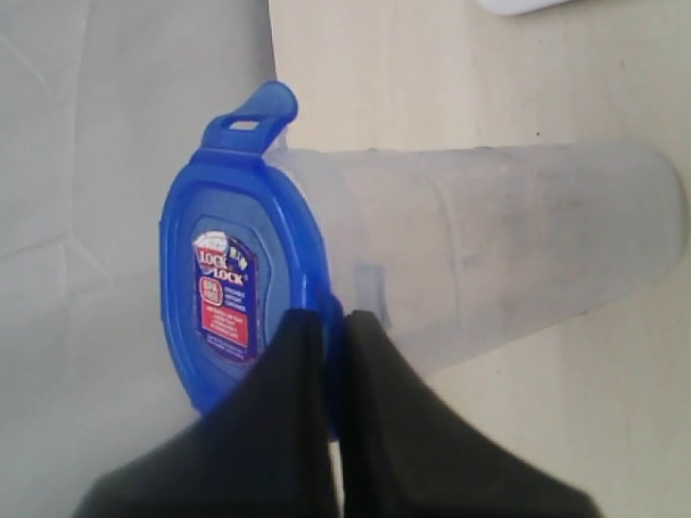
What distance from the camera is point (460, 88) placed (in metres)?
0.307

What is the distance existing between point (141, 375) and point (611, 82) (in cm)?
38.9

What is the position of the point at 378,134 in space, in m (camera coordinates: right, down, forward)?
(0.022, -0.084, 0.376)

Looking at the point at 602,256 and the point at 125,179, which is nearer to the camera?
the point at 602,256

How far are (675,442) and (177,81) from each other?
41.5cm

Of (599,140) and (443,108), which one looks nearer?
(599,140)

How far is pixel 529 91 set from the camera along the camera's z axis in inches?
10.64

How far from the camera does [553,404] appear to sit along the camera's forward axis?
29.9 centimetres

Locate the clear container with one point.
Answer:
[510, 248]

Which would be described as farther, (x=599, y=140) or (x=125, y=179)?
(x=125, y=179)

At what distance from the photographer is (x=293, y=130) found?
1.555 feet

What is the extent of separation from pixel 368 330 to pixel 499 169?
9.4cm

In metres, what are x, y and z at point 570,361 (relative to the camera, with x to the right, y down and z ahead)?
(0.111, 0.050, 0.284)

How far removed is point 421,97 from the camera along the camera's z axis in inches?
13.15

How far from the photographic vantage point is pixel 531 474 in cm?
6.3

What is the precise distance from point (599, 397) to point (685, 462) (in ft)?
0.139

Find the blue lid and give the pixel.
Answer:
[232,282]

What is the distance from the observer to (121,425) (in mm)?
449

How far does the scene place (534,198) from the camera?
0.176 metres
